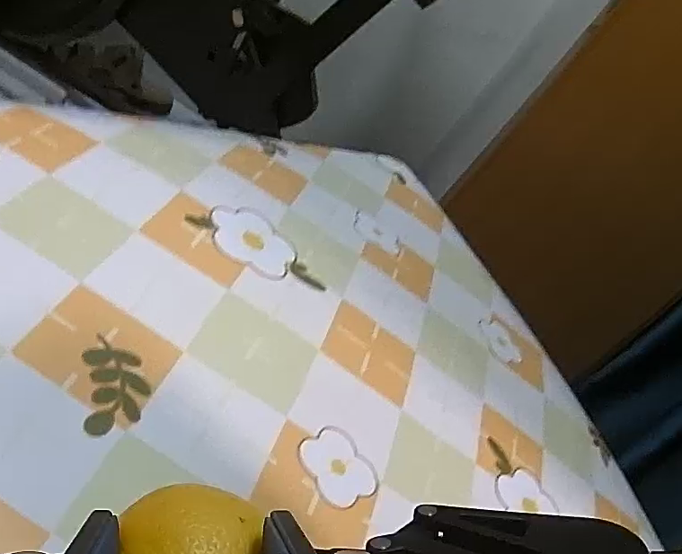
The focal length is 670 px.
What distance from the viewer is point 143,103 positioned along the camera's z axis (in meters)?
1.291

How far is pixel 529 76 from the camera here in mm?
1248

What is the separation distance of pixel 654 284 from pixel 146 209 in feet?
2.305

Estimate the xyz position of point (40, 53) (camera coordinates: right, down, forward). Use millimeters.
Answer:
(-555, -454, 1166)

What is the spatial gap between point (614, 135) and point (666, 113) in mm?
74

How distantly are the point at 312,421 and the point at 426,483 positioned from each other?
0.227 feet

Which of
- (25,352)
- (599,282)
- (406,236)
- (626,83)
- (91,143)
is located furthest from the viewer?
(599,282)

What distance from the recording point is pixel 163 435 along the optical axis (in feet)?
0.815

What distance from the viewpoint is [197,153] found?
41.3cm

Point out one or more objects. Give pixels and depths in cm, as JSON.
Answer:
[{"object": "checked tablecloth", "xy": [39, 231], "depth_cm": 28.5}]

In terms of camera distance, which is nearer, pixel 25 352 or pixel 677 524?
pixel 25 352

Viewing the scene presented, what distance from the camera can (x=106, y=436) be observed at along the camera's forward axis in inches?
9.15

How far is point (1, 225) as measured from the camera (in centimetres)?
27.3

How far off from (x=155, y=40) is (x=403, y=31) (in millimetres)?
486

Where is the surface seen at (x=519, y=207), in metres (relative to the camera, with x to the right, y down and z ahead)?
(0.229, -0.090, 0.832)

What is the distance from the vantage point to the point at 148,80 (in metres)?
1.338

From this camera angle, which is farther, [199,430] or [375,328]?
[375,328]

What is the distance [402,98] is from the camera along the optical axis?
135.5 cm
